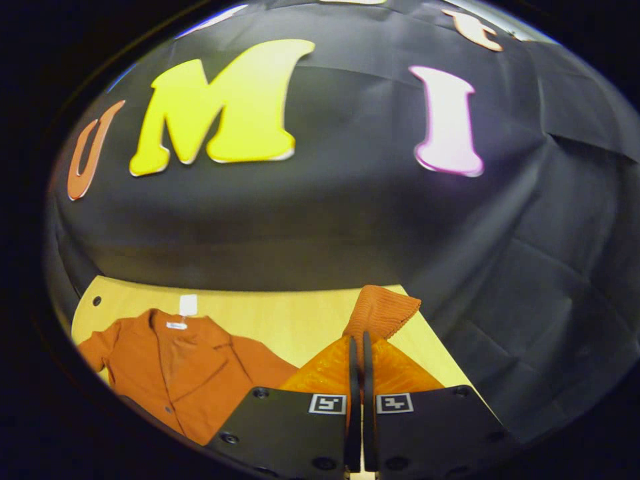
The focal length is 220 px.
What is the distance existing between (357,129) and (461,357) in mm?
961

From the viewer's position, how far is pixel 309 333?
0.400 metres

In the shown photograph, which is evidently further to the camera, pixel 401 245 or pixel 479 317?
pixel 479 317

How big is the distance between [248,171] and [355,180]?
0.200 m

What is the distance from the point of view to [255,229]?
0.412 meters

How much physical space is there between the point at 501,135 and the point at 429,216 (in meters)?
0.343

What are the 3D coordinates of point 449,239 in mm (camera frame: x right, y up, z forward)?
(339, 5, 486)

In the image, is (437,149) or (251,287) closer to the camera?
(437,149)

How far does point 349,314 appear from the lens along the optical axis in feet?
1.497

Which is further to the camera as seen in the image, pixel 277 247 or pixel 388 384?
pixel 277 247

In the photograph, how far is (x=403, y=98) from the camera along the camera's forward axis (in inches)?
12.42

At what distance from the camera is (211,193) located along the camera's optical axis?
1.180 feet

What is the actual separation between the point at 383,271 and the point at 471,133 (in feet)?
1.486

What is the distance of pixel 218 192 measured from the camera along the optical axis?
0.361m

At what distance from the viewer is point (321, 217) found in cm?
41.4

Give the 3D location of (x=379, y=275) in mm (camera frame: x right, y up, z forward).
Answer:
(150, -103, 525)

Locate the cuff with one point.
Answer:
(381,313)

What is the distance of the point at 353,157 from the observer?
363 millimetres
